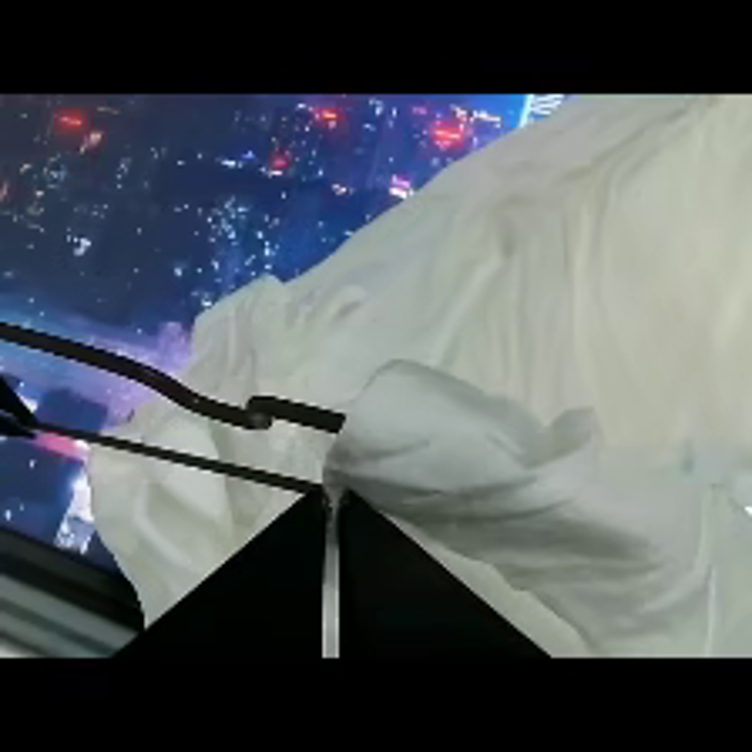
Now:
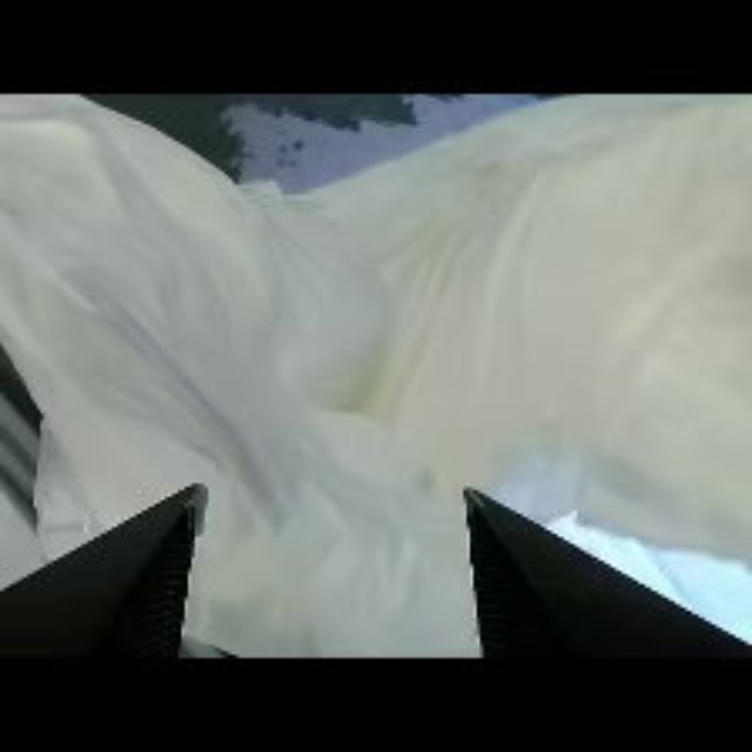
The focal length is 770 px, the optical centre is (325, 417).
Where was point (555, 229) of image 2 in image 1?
[611, 239]
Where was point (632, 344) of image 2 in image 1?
[736, 332]
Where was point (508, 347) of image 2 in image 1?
[609, 371]
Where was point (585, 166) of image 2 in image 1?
[616, 166]
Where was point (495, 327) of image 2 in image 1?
[586, 355]
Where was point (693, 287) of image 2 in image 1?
out of view
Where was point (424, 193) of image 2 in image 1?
[442, 233]
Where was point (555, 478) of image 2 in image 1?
[704, 482]
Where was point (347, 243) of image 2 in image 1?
[381, 309]
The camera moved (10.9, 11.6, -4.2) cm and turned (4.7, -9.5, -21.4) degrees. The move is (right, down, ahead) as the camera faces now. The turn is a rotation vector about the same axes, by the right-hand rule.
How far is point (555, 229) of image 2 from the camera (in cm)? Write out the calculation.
Match in image 1: (611, 239)
Lens distortion: small
With the camera's turn undone = (611, 239) rotated by (-4.7, 9.5, 21.4) degrees = (799, 440)
Parallax in x = 799 - 555 = 244 px
Pixels from centre = 799 - 325 = 474 px
Depth = (focal length · move right - pixels from centre · move ahead) / parallax = (770 · 10.9 - 474 · (-4.2)) / 244 = (8393 - (-1990.8)) / 244 = 10383.8 / 244 = 42.6 cm
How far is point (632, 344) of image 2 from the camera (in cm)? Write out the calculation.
Match in image 1: (736, 332)
Lens distortion: small
With the camera's turn undone = (736, 332) rotated by (-4.7, 9.5, 21.4) degrees = (907, 587)
Parallax in x = 907 - 632 = 275 px
Pixels from centre = 907 - 325 = 582 px
Depth = (focal length · move right - pixels from centre · move ahead) / parallax = (770 · 10.9 - 582 · (-4.2)) / 275 = (8393 - (-2444.4)) / 275 = 10837.4 / 275 = 39.4 cm
